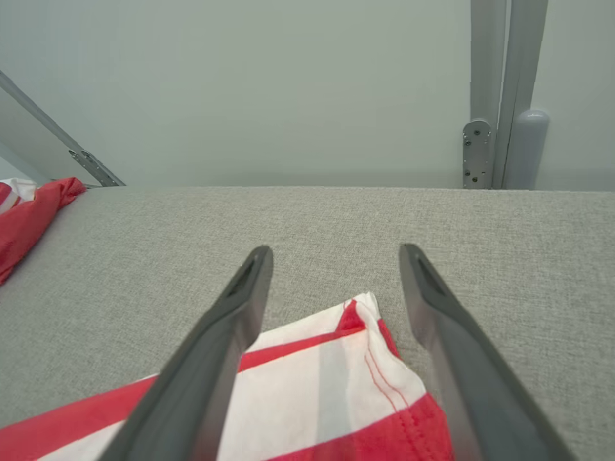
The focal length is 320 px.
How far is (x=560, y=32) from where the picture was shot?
312mm

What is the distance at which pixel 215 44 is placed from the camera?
0.471 m

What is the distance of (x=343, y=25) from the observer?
38.3 centimetres

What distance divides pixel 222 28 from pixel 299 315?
1.449 ft

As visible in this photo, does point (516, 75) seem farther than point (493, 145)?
No

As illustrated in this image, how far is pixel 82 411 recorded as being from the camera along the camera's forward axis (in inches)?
7.00

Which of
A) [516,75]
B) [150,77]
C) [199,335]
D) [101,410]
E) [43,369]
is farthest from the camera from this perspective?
[150,77]

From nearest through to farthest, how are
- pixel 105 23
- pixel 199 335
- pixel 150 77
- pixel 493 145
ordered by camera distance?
pixel 199 335 → pixel 493 145 → pixel 105 23 → pixel 150 77

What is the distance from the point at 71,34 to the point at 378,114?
562 millimetres

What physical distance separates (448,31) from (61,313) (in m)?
0.472

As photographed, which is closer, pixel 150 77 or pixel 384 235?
pixel 384 235

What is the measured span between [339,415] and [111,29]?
65.4cm

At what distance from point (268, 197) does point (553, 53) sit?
14.02 inches

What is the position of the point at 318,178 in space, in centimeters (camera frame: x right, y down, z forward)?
(2.4, -10.3, 62.9)

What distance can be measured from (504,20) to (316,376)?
40.2 centimetres

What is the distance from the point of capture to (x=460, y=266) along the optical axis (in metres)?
0.173

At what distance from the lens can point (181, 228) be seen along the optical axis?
0.287 m

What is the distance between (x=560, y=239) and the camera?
0.545 ft

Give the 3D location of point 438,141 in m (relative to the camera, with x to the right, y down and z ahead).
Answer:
(0.198, -0.135, 0.465)

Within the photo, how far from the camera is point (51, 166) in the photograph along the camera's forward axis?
3.222ft

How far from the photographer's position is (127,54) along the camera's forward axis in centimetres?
54.9

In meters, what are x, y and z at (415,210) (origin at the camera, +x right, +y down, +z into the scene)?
(0.076, -0.014, 0.218)

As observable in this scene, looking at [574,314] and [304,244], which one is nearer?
[574,314]
